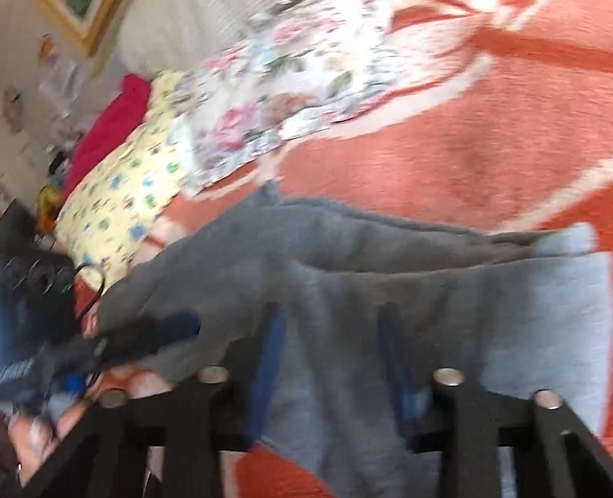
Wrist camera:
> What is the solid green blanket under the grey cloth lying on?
The blanket under the grey cloth isn't solid green; it's orange-red with white patterning.
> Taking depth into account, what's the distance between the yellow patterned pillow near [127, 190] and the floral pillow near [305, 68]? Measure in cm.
42.0
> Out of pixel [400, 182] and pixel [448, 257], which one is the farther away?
pixel [400, 182]
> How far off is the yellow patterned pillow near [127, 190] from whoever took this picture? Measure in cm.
60.6
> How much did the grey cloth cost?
Can't tell from the photo.
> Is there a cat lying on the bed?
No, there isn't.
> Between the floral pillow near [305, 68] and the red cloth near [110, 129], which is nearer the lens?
floral pillow
